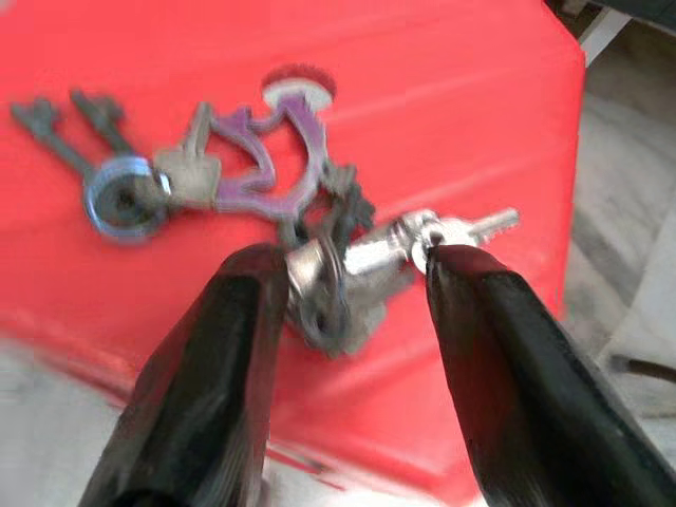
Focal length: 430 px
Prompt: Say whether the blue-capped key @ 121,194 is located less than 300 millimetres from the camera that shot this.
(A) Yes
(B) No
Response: (A) Yes

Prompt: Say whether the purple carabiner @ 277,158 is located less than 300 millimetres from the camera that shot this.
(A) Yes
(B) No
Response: (A) Yes

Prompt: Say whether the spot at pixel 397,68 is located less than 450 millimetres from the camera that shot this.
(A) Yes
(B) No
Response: (A) Yes

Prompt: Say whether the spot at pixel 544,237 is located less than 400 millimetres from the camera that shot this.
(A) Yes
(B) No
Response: (A) Yes

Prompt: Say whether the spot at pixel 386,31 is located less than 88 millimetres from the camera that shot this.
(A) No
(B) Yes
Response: (A) No

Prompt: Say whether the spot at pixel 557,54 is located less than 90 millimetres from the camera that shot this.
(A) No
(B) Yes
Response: (A) No

